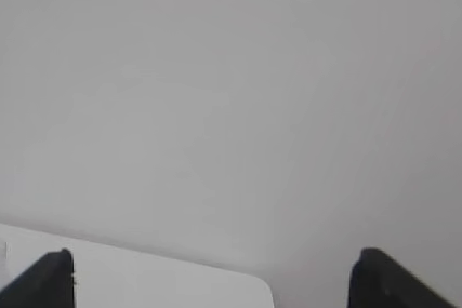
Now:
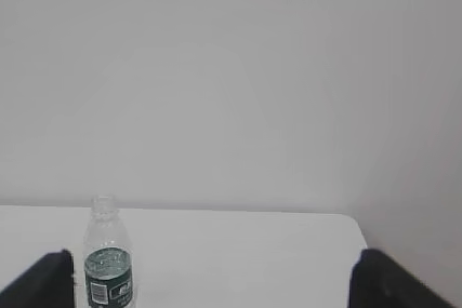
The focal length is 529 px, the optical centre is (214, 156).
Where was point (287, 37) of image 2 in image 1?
[245, 87]
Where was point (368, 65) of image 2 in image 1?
[322, 137]
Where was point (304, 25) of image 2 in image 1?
[266, 80]
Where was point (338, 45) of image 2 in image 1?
[296, 109]
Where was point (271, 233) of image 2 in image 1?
[179, 290]
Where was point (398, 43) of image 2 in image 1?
[357, 122]
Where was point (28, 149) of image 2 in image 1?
out of view
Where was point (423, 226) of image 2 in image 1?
[335, 305]
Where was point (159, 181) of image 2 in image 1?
[67, 205]
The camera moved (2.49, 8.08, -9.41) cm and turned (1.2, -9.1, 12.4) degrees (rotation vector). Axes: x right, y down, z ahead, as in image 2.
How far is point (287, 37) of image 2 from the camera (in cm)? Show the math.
Same point in image 1: (245, 87)
Lens distortion: small
Without the rotation = (245, 87) rotated by (-1.2, 9.1, -12.4) degrees = (315, 83)
Disparity in y = 83 - 37 = 46 px
Pixels from centre = 83 - 156 = -73 px
Depth = (focal length · move down - pixels from centre · move ahead) / disparity = (529 · 8.08 - (-73) · (-9.41)) / 46 = (4274.32 - 686.93) / 46 = 3587.39 / 46 = 78.0 cm
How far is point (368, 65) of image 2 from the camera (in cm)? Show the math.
Same point in image 1: (322, 137)
Lens distortion: small
Without the rotation = (322, 137) rotated by (-1.2, 9.1, -12.4) degrees = (407, 114)
Disparity in y = 114 - 65 = 49 px
Pixels from centre = 114 - 156 = -42 px
Depth = (focal length · move down - pixels from centre · move ahead) / disparity = (529 · 8.08 - (-42) · (-9.41)) / 49 = (4274.32 - 395.22) / 49 = 3879.1 / 49 = 79.2 cm
